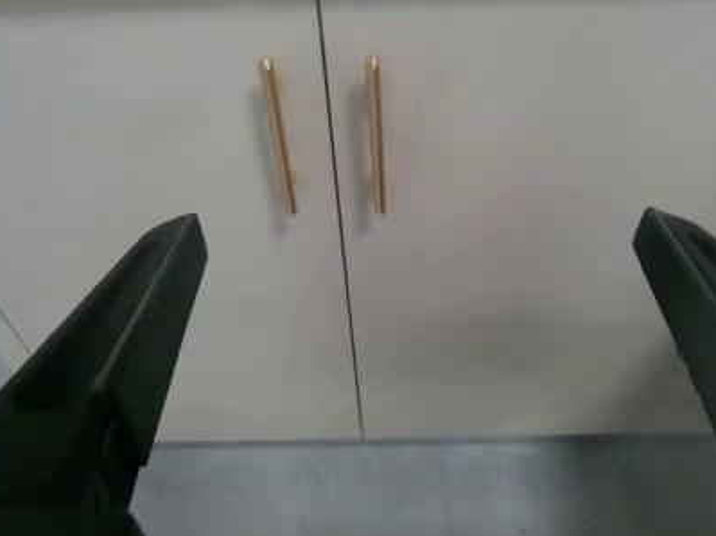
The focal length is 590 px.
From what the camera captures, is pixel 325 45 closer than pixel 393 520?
Yes

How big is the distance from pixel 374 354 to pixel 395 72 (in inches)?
14.03

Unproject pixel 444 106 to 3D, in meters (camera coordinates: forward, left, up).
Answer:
(0.464, -0.069, 0.130)

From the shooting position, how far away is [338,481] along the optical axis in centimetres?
91.0

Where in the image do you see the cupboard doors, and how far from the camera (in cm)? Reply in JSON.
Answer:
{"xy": [526, 196], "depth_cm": 53.0}

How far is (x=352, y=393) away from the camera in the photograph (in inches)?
29.78

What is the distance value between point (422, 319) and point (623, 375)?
29.1 centimetres

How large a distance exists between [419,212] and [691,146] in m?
0.24

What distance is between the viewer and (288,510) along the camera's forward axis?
0.89 metres

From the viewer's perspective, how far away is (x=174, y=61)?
17.30 inches

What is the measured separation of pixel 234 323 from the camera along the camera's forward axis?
658 mm

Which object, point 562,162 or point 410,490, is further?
point 410,490

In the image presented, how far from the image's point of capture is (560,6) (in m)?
0.41

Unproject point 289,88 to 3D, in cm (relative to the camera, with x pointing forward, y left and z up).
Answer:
(45.5, 5.3, 14.1)

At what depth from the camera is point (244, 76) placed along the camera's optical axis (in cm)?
44.7

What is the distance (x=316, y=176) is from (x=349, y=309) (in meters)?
0.18

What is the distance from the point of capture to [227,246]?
575 mm
